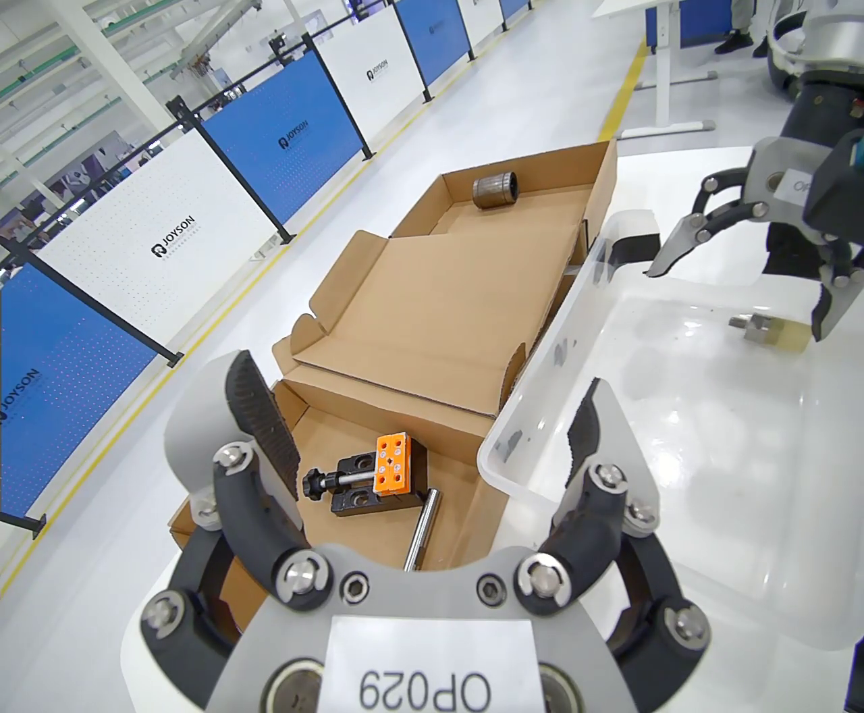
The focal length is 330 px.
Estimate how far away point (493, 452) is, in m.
0.229
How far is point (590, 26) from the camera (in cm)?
367.6
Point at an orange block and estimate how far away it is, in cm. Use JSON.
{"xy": [394, 449], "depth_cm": 31.4}
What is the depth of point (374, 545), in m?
0.315
